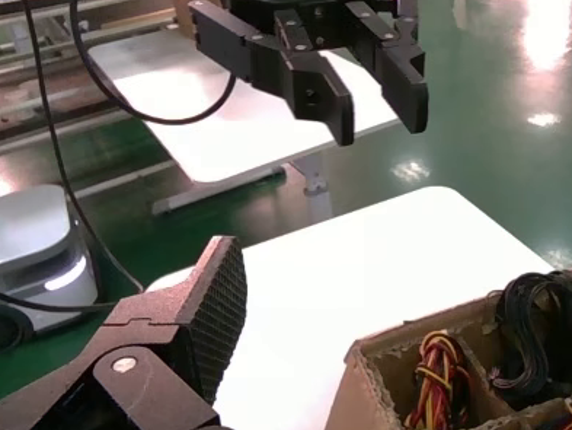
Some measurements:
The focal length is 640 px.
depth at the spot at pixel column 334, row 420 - 20.8in
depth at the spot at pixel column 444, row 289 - 36.6in
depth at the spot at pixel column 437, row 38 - 149.6in
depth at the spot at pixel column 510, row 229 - 80.5in
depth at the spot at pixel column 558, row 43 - 137.4in
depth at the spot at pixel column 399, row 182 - 95.4in
